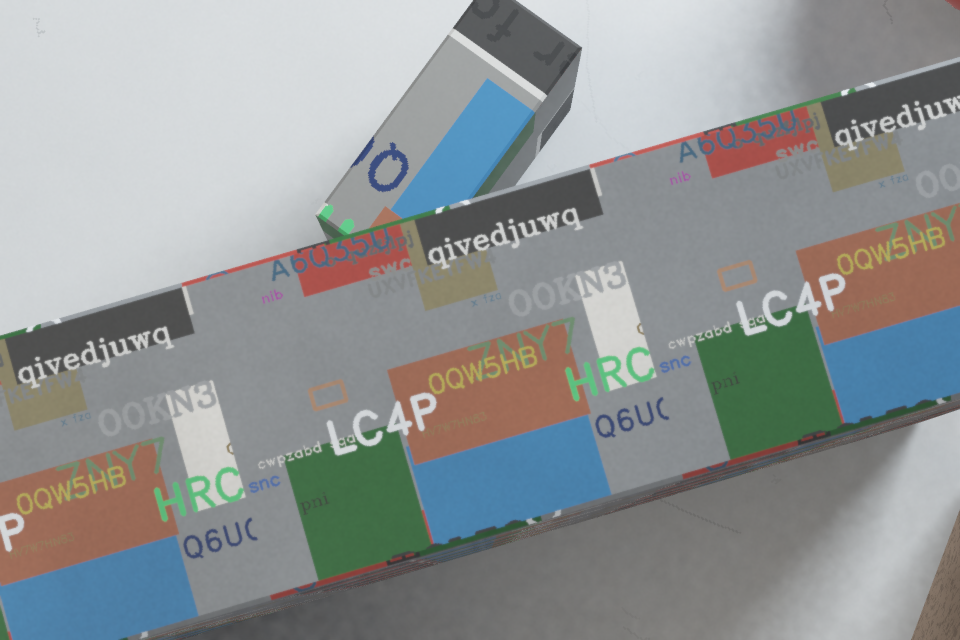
Question: Tell which is farther away: the box located at (462, 120) or the spot at pixel (793, 218). Answer in a sentence.
Answer: The box located at (462, 120) lies farther out.

Question: the spot at pixel (885, 254) further from lens than the spot at pixel (441, 189)
Reply YES or NO.
Answer: NO.

Question: The box located at (462, 120) is how far from the spot at pixel (915, 630)? Give it in meters. Answer in a sentence.
Answer: I'd say 0.192 m.

Question: Is the spot at pixel (873, 373) out past 0.3 m from the camera? Reply YES or NO.
Answer: YES.

Question: What depth would a depth sensor at the camera report for the spot at pixel (915, 630)? Give it in meters. Answer in a sentence.
Answer: It's 0.699 m away.

Question: What's the depth to the spot at pixel (509, 174)? Give it in meters. Tell me briefly.
Answer: Maybe 0.673 m.

